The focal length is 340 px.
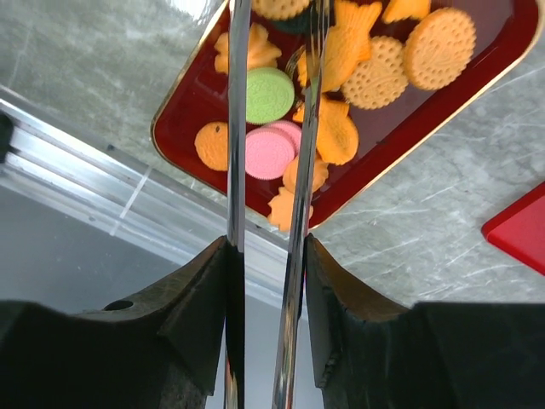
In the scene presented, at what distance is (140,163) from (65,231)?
0.410ft

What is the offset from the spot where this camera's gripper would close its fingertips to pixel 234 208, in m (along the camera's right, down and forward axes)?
(-0.011, -0.016, -0.022)

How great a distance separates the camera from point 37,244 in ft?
1.148

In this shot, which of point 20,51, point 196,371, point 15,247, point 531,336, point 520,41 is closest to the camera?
point 531,336

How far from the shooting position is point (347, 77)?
219 mm

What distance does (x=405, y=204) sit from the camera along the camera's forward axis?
318 millimetres

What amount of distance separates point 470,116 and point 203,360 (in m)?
0.263

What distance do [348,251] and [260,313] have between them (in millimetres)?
151

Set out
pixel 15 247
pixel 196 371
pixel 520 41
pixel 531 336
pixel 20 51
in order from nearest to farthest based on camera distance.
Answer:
pixel 531 336 < pixel 196 371 < pixel 520 41 < pixel 20 51 < pixel 15 247

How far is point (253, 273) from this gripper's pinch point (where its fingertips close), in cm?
24.2

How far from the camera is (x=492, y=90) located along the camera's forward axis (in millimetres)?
247

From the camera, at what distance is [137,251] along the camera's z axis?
0.358m

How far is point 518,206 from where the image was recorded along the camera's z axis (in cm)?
31.2

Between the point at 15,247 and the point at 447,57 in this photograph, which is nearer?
the point at 447,57

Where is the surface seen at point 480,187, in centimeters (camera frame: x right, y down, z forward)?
(18.5, -1.4, 30.5)

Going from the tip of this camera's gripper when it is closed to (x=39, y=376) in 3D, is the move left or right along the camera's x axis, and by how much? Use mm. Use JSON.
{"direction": "left", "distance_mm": 21}

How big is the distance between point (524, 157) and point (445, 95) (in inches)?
4.16

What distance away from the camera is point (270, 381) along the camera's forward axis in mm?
546

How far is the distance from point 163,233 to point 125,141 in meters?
0.106

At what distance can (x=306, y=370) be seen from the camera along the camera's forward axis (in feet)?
1.728

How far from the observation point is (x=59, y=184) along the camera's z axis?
303 millimetres

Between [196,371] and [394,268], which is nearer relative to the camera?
[196,371]

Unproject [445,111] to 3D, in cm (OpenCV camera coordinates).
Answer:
(12.1, -6.6, 24.0)

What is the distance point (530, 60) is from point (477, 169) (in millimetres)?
91

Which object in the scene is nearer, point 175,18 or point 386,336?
point 386,336

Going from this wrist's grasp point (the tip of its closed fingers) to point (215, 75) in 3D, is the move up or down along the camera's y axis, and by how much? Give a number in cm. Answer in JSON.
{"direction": "up", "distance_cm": 10.9}

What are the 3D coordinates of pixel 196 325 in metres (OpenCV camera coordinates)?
(-0.022, 0.032, 0.087)
